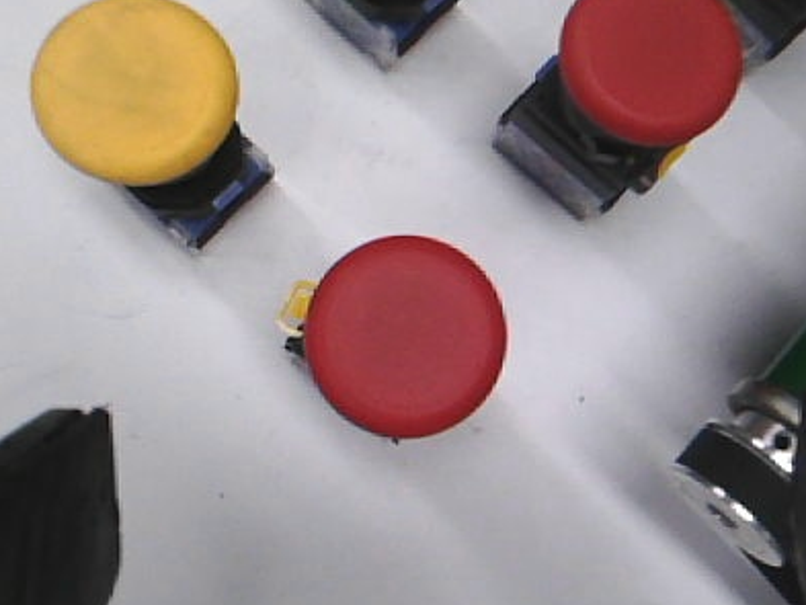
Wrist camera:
If the red button @ (405, 331)'s image x-coordinate (increasing rightward) were mistakenly reported using the yellow button @ (136, 78)'s, would the value be too small or too large?
too small
To swap the yellow button @ (136, 78) and the red button @ (405, 331), which way should someone at the camera slide the red button @ (405, 331), right or left?
left
